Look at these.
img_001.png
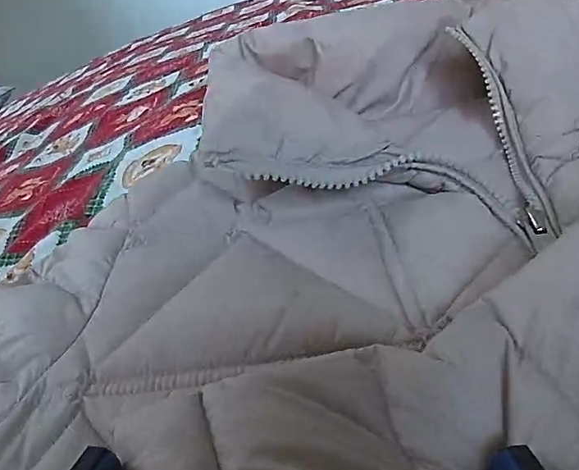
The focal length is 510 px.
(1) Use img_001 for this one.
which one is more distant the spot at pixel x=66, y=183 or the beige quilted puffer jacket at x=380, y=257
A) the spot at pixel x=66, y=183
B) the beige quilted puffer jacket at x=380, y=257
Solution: A
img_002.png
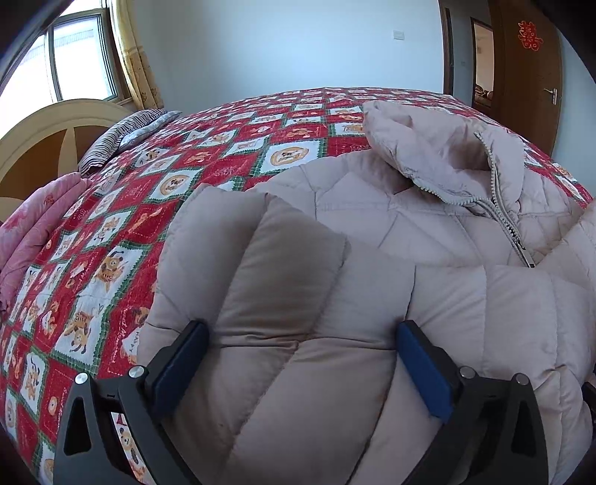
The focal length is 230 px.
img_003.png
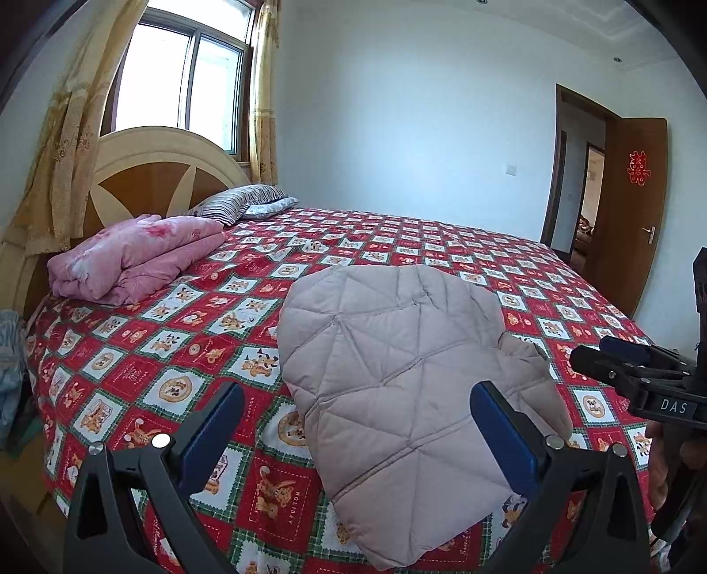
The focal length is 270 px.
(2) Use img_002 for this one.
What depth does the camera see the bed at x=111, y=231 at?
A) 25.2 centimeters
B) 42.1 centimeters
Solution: A
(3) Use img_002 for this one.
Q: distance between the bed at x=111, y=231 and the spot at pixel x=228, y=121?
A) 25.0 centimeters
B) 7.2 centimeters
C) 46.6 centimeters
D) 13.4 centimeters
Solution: C
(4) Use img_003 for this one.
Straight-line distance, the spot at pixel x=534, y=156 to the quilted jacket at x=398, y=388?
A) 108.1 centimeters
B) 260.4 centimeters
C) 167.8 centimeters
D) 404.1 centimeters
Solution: B
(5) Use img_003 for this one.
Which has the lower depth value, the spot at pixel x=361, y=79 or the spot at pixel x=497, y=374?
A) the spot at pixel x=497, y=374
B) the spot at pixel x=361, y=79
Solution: A
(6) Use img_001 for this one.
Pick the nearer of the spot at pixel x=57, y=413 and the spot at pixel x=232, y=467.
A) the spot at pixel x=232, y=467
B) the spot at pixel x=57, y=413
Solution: A
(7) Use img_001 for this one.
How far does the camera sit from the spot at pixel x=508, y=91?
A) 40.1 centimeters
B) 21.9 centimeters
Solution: B
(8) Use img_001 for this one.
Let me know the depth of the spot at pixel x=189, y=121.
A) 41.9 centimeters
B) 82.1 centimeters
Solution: A
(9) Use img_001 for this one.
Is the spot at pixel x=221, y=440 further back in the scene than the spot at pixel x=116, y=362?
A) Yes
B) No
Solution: B
